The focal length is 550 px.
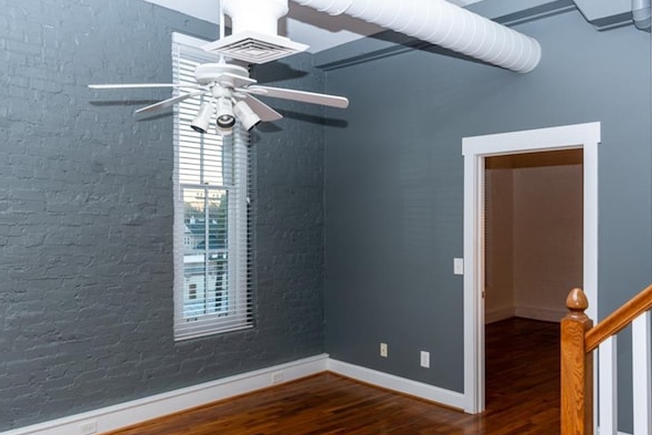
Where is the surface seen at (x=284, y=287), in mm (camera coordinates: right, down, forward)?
(-372, 625, 4971)

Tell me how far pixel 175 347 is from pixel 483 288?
240 cm

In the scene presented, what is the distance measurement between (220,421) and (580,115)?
3289mm

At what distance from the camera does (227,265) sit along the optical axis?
4.59 metres

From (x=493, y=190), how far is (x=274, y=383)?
4.59 m

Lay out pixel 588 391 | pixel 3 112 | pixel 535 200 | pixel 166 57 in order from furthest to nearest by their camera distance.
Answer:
pixel 535 200
pixel 166 57
pixel 3 112
pixel 588 391

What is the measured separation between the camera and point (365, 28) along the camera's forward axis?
15.0 feet

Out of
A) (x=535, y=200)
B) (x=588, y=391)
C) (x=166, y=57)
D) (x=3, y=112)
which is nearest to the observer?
(x=588, y=391)

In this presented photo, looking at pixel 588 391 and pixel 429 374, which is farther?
pixel 429 374

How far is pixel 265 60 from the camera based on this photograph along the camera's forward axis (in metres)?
2.45

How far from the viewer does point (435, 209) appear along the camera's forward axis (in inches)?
177

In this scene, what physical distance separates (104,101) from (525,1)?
9.62 feet

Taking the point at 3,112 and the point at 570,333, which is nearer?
the point at 570,333

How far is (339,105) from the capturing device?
3077 mm

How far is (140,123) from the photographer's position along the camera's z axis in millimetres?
4000

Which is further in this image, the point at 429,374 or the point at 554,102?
the point at 429,374

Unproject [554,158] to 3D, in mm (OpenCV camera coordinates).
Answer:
(3026, -777, 7384)

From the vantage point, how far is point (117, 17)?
3886 mm

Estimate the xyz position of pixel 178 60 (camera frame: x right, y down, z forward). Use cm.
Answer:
(-113, -121, 425)

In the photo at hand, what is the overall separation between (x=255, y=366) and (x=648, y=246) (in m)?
3.10

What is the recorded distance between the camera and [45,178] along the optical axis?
3.52m

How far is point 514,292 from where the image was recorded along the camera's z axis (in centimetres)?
827

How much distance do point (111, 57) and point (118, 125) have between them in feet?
1.56
